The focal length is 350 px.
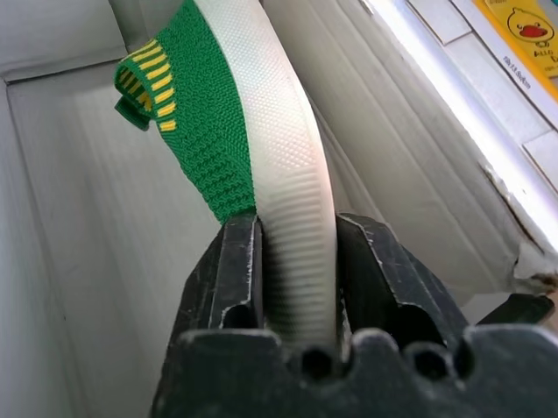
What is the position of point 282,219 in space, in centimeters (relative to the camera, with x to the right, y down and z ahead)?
(0.1, 0.3, 8.5)

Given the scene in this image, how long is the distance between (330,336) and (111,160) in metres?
0.144

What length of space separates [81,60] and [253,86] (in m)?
0.138

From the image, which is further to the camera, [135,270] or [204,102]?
[135,270]

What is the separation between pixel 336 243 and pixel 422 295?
1.02 inches

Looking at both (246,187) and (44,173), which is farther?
(44,173)

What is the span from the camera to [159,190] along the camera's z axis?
0.170 metres

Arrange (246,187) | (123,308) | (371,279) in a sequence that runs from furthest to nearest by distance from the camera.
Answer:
(123,308) → (246,187) → (371,279)

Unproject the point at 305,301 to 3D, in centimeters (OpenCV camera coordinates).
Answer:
(0.6, 2.1, 8.0)

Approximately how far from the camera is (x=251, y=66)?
0.336 feet

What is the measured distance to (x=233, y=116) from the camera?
10.1cm

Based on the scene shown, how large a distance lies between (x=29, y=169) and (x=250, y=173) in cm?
13.1

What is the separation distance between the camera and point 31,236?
0.145 m

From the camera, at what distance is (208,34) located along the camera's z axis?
11.0cm

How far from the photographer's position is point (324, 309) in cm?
7.9

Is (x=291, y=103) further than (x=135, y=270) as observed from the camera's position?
No

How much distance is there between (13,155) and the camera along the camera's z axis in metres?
0.155

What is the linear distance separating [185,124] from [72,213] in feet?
0.279

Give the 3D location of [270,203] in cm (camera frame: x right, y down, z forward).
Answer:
(-0.2, -0.1, 8.8)

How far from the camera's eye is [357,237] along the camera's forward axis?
79 mm

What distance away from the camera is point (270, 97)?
9.7 cm

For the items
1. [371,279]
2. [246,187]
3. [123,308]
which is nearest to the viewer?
[371,279]

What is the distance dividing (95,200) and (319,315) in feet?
0.430
